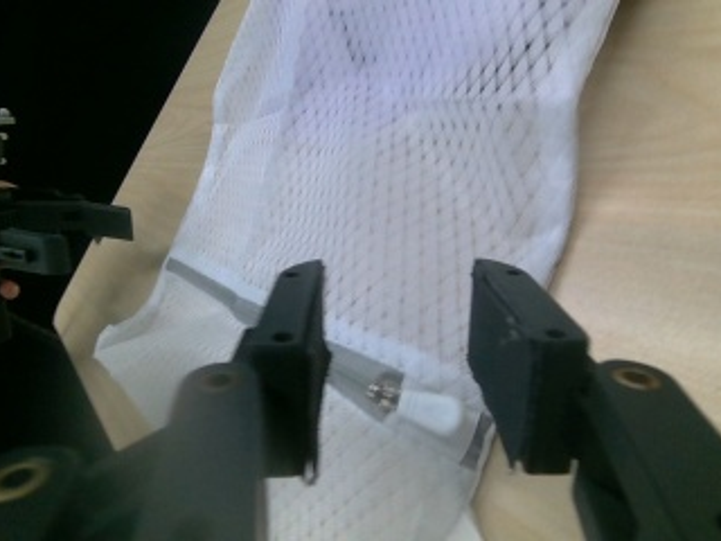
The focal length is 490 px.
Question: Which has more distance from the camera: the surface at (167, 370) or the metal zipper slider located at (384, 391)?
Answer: the surface at (167, 370)

